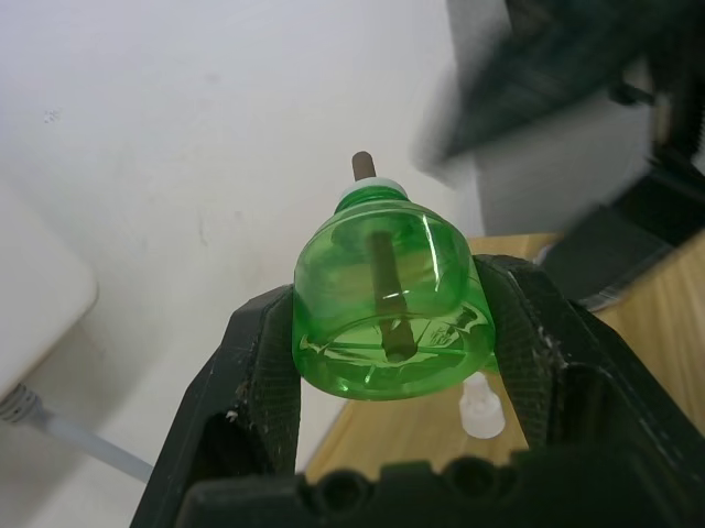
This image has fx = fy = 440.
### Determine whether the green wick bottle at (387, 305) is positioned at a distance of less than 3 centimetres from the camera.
No.

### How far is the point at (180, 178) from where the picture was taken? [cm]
Looks like 30.7 centimetres.

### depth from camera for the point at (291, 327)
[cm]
I'd say 9.5 centimetres.

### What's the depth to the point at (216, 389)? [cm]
6.6 centimetres from the camera.

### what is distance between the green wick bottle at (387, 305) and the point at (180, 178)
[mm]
Around 266 millimetres, point to point.

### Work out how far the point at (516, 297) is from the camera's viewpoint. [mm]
Estimated at 77 millimetres.

